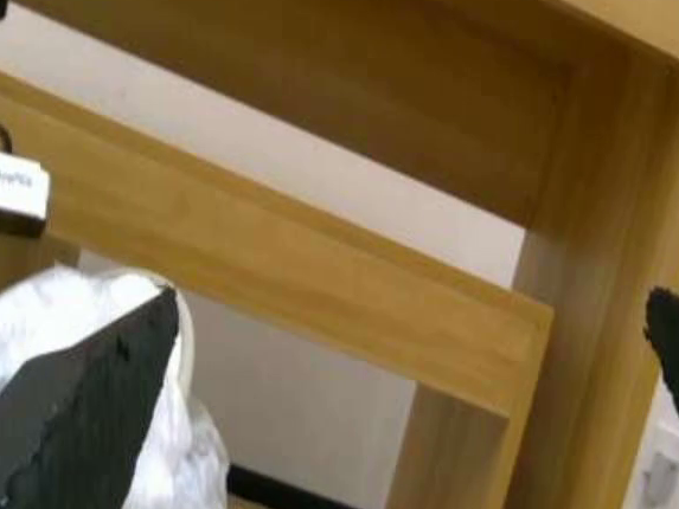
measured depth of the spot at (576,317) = 657 millimeters.
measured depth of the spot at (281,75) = 841 millimeters.
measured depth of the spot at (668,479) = 1232 millimeters.
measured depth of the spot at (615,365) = 564 millimeters.
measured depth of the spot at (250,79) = 843 millimeters.
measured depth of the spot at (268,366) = 1216 millimeters.
